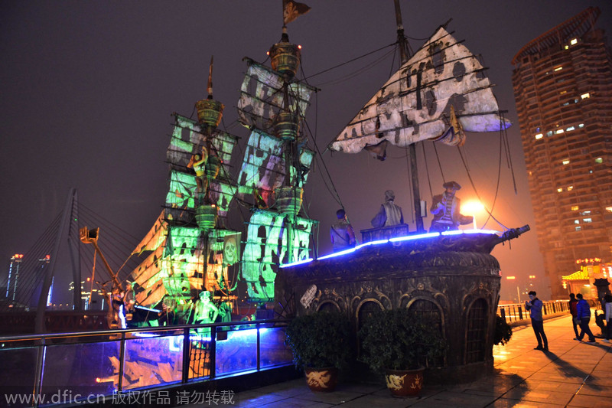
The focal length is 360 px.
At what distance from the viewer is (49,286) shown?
36.5 m

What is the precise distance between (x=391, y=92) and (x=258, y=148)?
81.9 ft

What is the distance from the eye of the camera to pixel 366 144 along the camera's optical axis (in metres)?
14.2

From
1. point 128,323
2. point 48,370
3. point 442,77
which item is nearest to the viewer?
point 48,370

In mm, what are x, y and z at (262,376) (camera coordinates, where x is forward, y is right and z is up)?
(8680, -1070, -4187)

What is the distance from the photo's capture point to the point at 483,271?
870cm

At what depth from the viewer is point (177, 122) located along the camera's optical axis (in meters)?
47.3

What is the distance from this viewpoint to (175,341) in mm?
7840

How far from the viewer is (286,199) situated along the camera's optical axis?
2536cm

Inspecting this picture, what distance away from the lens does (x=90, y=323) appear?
1879 inches

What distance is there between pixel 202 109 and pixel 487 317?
127 feet

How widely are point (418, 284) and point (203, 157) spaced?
33316 millimetres

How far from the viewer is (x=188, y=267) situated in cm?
4494

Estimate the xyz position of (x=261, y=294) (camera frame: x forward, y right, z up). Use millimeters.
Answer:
(38500, -4829, -9741)

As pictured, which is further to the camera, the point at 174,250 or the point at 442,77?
the point at 174,250

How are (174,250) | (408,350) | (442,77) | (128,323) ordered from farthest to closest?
(174,250)
(128,323)
(442,77)
(408,350)

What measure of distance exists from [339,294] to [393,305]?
1.70 m

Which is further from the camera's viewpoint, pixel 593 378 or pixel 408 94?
pixel 408 94

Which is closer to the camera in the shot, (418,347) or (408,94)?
(418,347)

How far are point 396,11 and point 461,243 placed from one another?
423 inches

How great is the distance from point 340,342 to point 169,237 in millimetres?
39536

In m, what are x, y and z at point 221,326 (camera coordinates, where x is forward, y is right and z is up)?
(8.36, -1.98, -2.87)

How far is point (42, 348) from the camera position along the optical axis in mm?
5844
